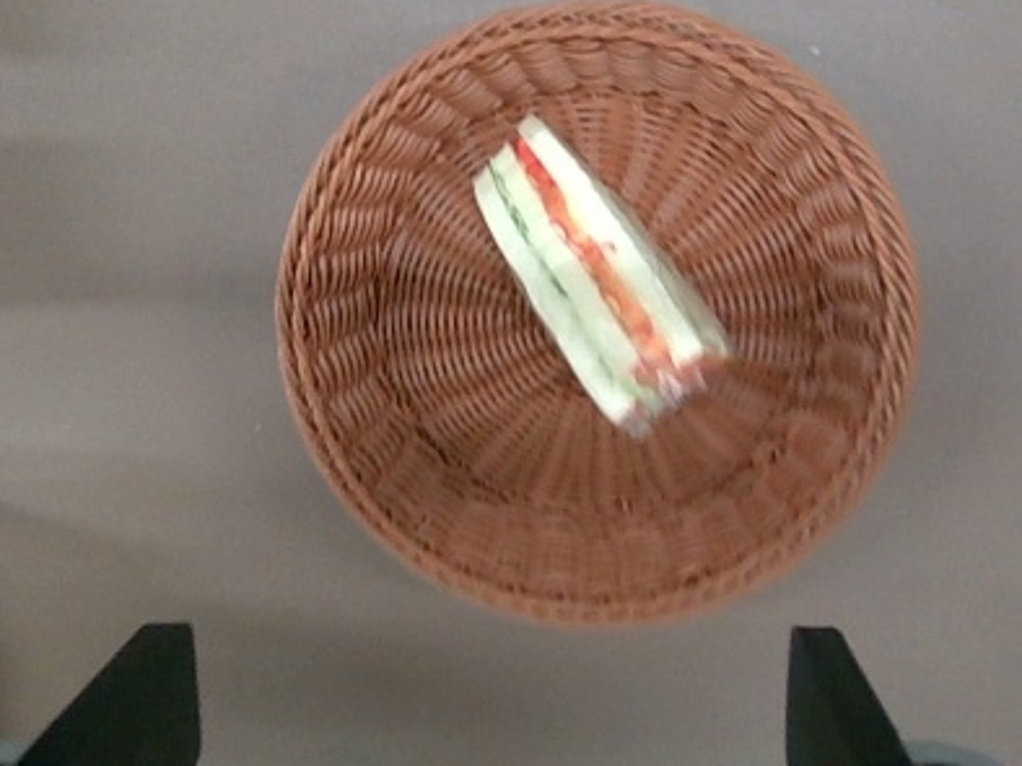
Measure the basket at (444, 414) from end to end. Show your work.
Actual size: about 29.1 cm
Opposite edges: (278, 312), (916, 312)
Apparent size = 916 - 278 = 638 px
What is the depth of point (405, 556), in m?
0.49
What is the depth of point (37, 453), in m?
0.54
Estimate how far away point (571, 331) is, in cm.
40.4
